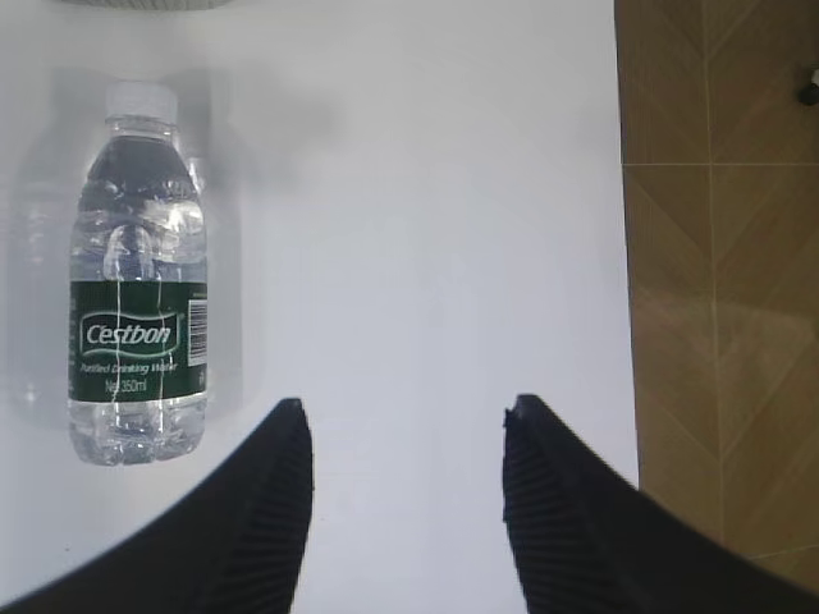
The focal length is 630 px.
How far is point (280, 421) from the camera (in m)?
0.105
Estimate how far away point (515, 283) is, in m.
0.390
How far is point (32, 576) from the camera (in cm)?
32.3
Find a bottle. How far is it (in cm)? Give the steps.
Position in the image: (137, 275)
Edge pixels: (137, 85), (137, 463)
Apparent size = 463 − 85 = 378 px
Real size ≈ 17.6 cm
Distance from the camera = focal length × real size / apparent size = 630 × 17.6 / 378 = 29.3 cm
